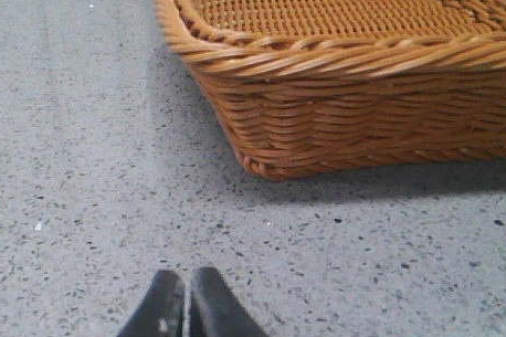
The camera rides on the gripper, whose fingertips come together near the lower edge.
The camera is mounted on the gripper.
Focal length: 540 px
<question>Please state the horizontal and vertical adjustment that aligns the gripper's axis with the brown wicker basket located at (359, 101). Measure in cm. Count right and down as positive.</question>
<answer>6.2, -3.1</answer>
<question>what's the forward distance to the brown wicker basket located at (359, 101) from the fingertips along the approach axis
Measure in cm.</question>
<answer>8.6</answer>
